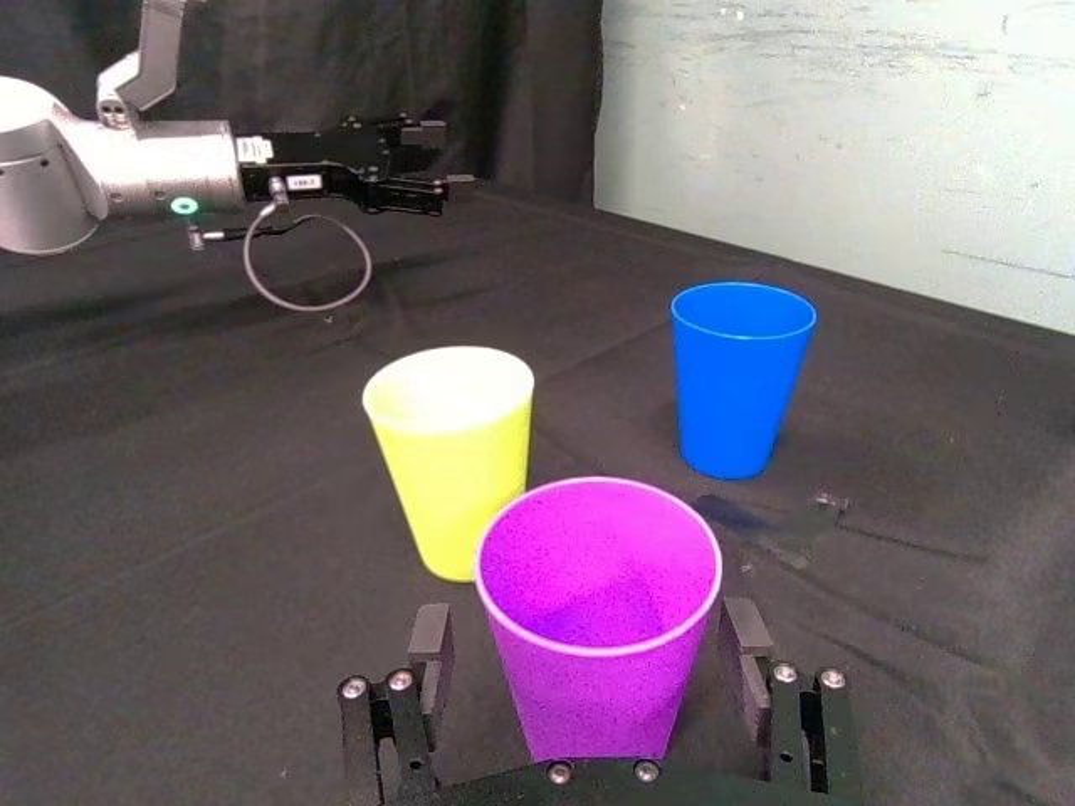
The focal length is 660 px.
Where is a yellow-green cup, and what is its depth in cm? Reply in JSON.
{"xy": [445, 407], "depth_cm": 27.9}
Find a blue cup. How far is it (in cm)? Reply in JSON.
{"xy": [723, 415], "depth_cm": 30.1}
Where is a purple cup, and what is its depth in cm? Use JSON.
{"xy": [598, 570], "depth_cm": 20.9}
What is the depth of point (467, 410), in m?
0.281
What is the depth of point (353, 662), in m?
0.243
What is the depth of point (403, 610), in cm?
26.3
